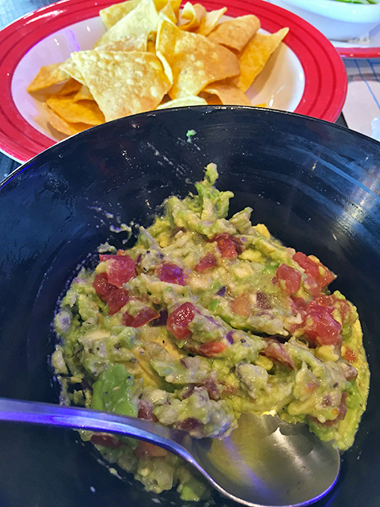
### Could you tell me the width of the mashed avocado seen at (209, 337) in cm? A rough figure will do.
13 cm

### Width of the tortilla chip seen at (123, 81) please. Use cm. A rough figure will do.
6 cm

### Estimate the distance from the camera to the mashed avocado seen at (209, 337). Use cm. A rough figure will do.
22 cm

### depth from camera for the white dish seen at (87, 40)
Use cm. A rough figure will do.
40 cm

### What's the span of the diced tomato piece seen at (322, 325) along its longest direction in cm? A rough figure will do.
2 cm

